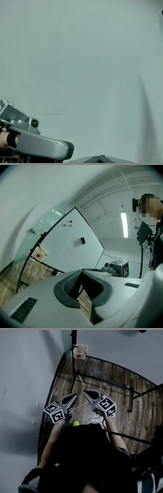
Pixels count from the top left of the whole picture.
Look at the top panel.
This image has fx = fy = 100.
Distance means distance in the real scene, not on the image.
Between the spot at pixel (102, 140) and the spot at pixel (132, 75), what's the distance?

around 25.9 in

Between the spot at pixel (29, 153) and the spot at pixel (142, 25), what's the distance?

around 58.4 in

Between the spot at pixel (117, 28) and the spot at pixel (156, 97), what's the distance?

around 33.5 in

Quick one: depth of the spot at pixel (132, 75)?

around 33.3 in

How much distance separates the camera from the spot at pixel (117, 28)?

around 36.9 in

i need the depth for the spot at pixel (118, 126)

around 28.3 in

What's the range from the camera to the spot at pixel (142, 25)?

around 40.8 in

